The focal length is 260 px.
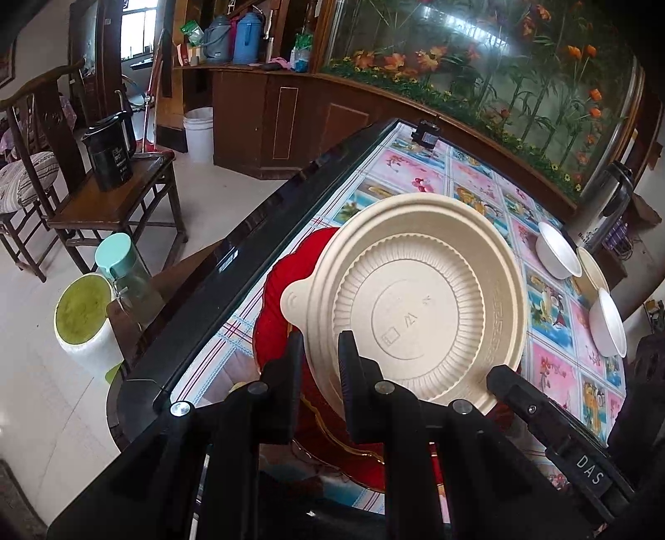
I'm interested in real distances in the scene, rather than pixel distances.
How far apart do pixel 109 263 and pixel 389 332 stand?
1.110ft

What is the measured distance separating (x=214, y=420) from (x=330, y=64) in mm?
1557

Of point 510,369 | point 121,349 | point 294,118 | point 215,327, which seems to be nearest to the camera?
point 510,369

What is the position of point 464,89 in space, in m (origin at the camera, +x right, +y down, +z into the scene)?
(0.744, -0.937, 0.903)

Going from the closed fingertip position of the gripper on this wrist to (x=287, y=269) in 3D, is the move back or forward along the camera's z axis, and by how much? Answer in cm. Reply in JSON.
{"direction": "forward", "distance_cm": 3.7}

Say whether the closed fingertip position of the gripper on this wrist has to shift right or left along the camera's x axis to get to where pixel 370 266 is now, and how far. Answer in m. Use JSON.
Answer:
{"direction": "right", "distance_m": 0.032}

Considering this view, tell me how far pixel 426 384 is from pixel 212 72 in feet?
5.813

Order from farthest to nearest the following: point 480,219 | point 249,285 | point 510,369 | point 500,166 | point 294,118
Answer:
point 294,118 > point 500,166 > point 249,285 > point 480,219 > point 510,369

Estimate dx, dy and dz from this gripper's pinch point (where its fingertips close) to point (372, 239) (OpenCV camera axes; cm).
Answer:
(3.1, -5.4, 1.6)

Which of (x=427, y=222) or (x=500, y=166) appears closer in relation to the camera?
(x=427, y=222)

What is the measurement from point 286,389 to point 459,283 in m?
0.138

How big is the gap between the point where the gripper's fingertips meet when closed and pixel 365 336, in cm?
3.6

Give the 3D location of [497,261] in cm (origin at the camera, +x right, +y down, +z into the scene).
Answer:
(11.7, -0.7, 13.9)

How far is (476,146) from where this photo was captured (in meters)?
1.014

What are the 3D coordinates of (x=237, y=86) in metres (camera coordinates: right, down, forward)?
(-0.467, -1.061, 1.128)

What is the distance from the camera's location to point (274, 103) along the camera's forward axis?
1.182 metres

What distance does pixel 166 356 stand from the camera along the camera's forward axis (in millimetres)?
150

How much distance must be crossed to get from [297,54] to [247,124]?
517mm

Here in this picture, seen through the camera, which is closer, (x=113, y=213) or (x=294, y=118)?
(x=113, y=213)

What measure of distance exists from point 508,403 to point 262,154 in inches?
63.51

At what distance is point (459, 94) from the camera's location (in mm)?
939

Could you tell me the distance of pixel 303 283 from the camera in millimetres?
127

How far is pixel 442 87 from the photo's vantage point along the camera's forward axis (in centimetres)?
95.6

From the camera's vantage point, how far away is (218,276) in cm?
20.4

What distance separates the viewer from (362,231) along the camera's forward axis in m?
0.136

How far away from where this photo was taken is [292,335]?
0.353 ft

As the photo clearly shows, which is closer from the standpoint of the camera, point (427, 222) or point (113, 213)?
point (427, 222)
